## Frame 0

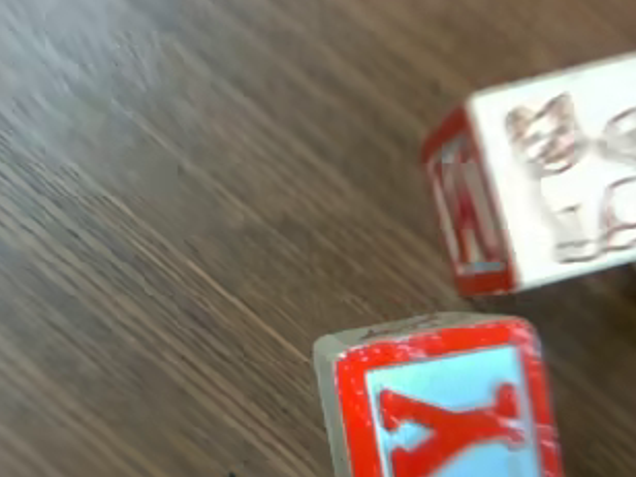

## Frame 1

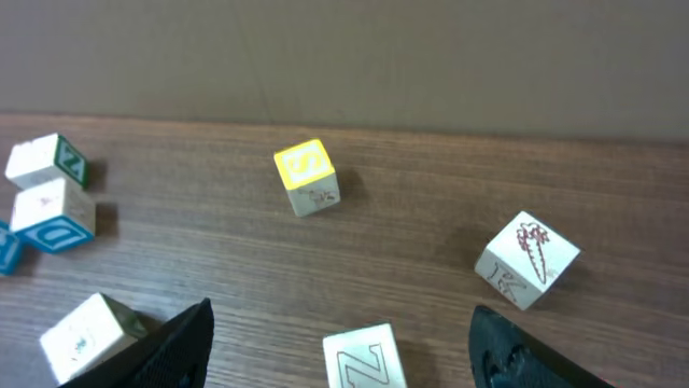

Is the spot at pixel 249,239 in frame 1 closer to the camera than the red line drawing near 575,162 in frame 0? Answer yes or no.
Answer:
No.
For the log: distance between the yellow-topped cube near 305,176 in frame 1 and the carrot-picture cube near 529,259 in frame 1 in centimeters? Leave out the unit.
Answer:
12.0
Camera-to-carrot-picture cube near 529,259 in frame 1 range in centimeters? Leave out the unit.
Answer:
15.8
